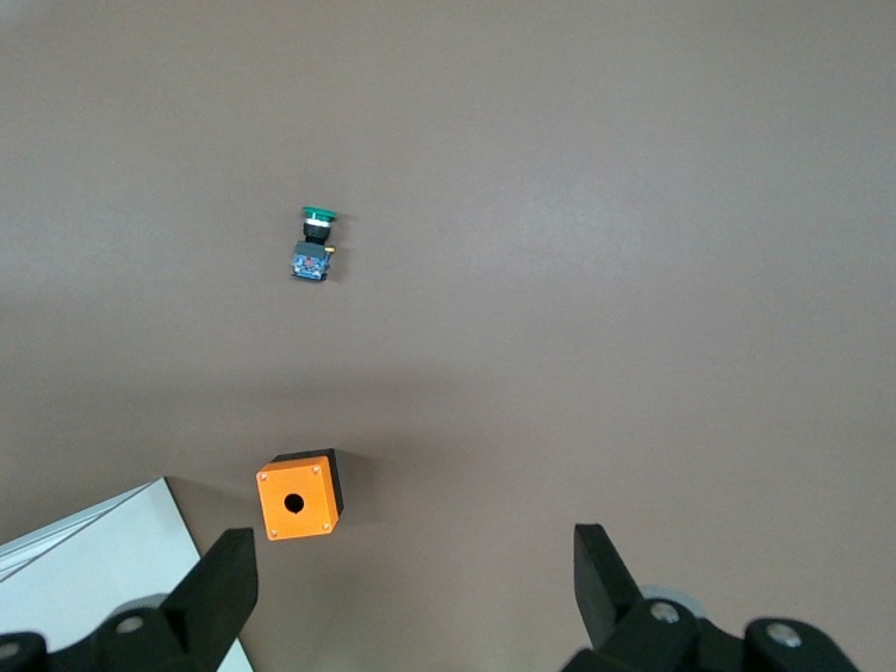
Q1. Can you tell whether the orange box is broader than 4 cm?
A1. yes

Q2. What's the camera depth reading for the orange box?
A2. About 59 cm.

